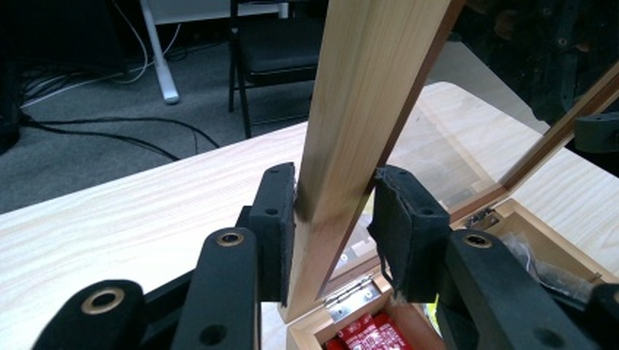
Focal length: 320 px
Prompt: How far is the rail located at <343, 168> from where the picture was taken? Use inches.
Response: 3.5

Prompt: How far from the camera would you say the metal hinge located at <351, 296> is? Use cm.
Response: 20.9

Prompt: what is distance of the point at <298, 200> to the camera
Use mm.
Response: 110

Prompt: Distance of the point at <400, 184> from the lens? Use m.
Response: 0.090

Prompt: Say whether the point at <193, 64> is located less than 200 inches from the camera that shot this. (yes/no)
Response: Yes

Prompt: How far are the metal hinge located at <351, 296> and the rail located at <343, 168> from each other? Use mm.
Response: 147

